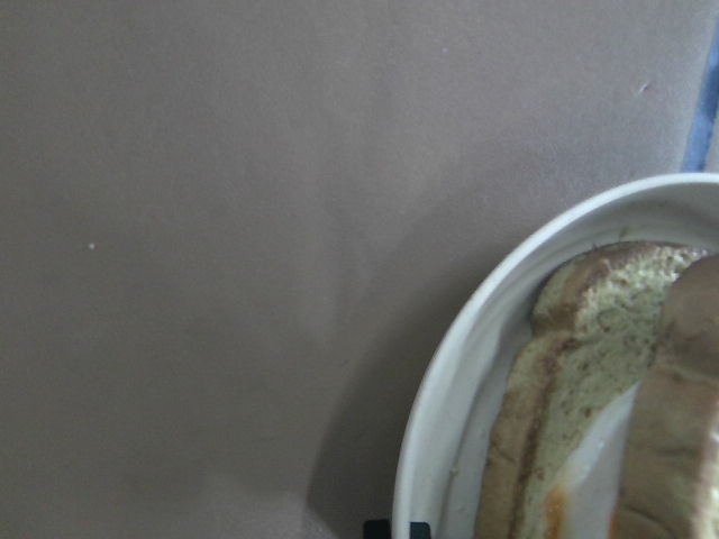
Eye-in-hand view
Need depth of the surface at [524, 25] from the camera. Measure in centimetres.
around 15.9 centimetres
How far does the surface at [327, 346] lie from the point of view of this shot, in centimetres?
around 15.0 centimetres
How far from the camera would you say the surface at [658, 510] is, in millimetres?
around 110 millimetres
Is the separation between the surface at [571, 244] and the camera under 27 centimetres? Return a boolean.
true
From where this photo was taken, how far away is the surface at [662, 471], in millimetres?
around 112 millimetres
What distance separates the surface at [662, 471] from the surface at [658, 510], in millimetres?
around 8 millimetres
